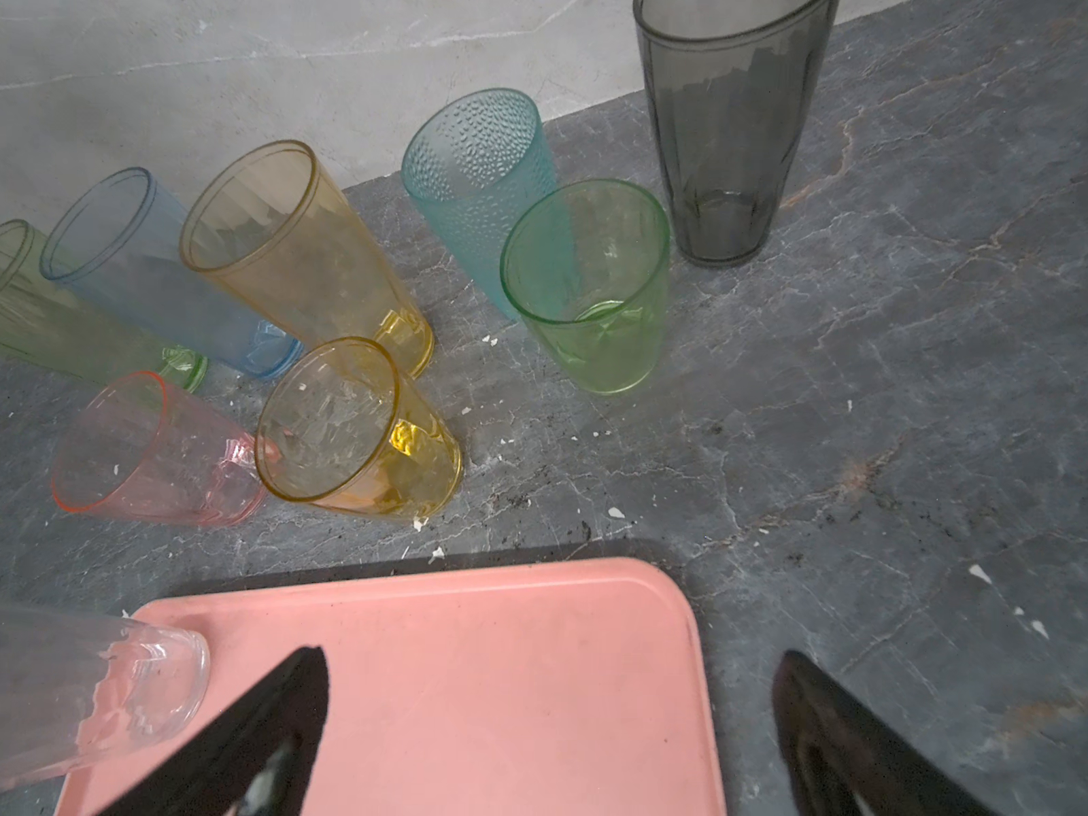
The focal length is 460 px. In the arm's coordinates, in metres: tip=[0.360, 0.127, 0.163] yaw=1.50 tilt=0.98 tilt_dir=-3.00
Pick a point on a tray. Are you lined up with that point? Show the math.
Tray: at (520, 695)
Where the gripper would land if lowered straight down: (635, 666)
Error right in the picture: about -0.058 m
Error up in the picture: about -0.011 m
Picture right, in the arm's axes = (cos(yaw), sin(yaw)) = (cos(1.50), sin(1.50)) = (0.071, 0.997)
Picture up, in the arm's axes = (-sin(yaw), cos(yaw)) = (-0.997, 0.071)
Move = error right * picture right + error up * picture up = -0.058 * (0.071, 0.997) + (-0.011) * (-0.997, 0.071) = (0.007, -0.059) m
New position = tip + move = (0.360, 0.127) + (0.007, -0.059) = (0.367, 0.068) m
Distance to move = sqrt(0.007^2 + (-0.059)^2) = 0.059 m
Lined up (within 0.02 m)? 0.059 >= 0.02, so no
